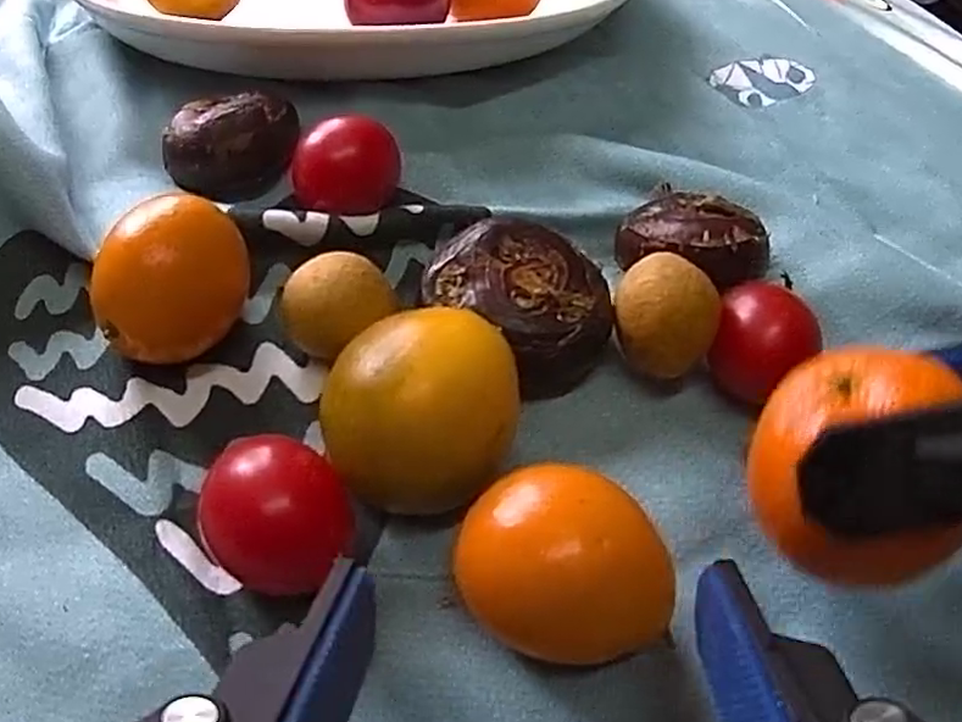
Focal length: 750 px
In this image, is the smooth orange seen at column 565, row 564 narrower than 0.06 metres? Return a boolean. True
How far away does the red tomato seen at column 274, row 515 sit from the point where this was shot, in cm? 12.4 centimetres
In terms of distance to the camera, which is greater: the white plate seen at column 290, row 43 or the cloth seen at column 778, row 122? The cloth
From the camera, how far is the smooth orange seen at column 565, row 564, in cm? 11.8 centimetres
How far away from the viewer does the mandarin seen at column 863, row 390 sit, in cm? 11.4 centimetres
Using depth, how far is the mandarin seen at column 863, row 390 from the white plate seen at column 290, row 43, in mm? 190 millimetres
